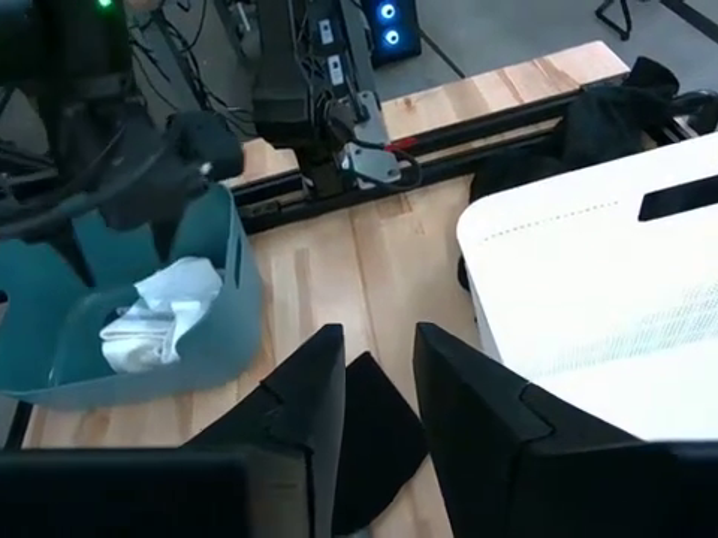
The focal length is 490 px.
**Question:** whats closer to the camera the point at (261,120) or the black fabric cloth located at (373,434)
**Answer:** the black fabric cloth located at (373,434)

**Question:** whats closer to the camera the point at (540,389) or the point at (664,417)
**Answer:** the point at (540,389)

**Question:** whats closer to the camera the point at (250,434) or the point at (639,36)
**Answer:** the point at (250,434)

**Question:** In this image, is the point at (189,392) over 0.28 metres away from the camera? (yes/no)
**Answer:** yes

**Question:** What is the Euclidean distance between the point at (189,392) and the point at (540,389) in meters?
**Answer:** approx. 0.458 metres

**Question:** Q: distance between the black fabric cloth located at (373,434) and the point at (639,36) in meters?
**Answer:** approx. 2.216 metres

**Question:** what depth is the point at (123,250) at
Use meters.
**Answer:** approx. 0.528 metres

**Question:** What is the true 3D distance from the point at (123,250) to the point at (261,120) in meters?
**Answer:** approx. 0.211 metres

